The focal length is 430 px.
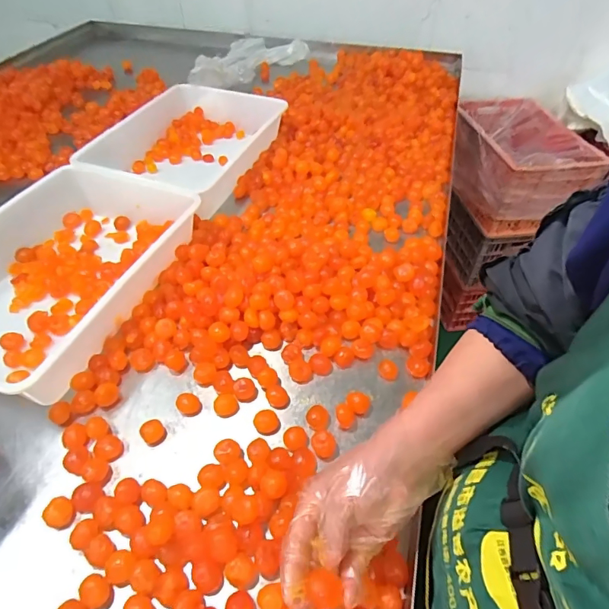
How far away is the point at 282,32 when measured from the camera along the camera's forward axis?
176.5 centimetres

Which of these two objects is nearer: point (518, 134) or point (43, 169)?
point (43, 169)

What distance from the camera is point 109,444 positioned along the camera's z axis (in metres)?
0.524

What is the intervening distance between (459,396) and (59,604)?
44.7 centimetres

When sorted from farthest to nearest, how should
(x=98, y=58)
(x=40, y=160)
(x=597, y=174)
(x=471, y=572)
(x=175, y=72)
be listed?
1. (x=175, y=72)
2. (x=98, y=58)
3. (x=597, y=174)
4. (x=40, y=160)
5. (x=471, y=572)

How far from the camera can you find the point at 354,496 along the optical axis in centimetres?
37.9

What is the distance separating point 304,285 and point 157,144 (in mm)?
583

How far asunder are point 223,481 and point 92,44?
5.185ft

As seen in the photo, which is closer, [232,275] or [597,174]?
[232,275]

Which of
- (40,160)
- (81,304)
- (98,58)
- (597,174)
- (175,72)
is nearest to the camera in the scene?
(81,304)

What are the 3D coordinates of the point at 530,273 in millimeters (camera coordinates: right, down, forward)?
(197, -28, 377)

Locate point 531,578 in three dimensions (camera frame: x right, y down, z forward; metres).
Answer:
(0.153, 0.184, 0.298)

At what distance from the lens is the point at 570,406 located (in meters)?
0.250

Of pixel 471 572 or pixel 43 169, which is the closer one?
pixel 471 572

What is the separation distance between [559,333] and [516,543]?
0.168 meters

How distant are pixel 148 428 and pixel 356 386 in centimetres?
28.3

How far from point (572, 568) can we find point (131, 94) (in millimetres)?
1292

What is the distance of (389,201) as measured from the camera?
866 mm

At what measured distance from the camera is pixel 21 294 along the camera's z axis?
0.680m

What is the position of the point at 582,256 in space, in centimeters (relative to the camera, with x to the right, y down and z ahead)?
(17.8, -3.2, 27.6)

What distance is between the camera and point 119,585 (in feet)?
1.453

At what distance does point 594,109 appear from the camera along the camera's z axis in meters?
1.299

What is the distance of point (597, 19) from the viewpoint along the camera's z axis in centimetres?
131.7
